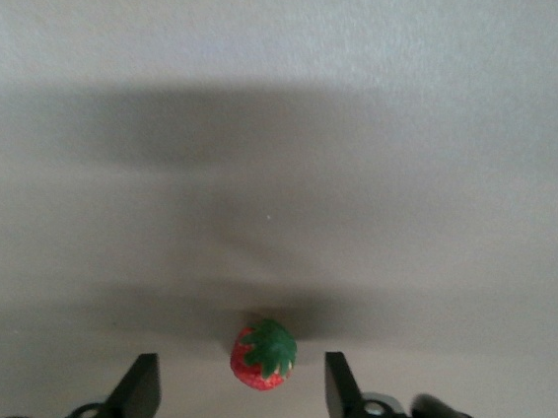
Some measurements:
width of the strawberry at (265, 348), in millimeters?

approximately 29 millimeters

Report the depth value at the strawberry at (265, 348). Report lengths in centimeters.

approximately 18.0 centimeters

